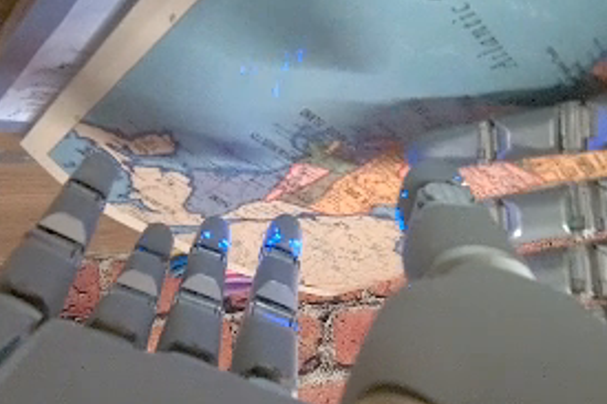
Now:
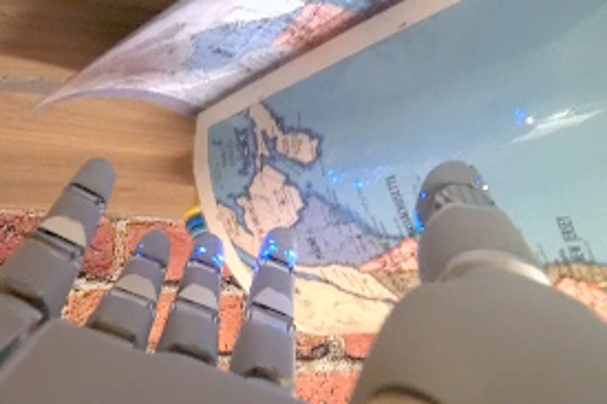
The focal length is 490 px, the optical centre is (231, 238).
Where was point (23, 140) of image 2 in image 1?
out of view
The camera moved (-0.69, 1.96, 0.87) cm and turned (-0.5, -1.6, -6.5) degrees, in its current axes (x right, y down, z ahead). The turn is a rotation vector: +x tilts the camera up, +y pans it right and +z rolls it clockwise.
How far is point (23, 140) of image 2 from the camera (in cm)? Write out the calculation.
In image 1: out of view, so can't triangulate
Depth by eye ≈ 35.1 cm
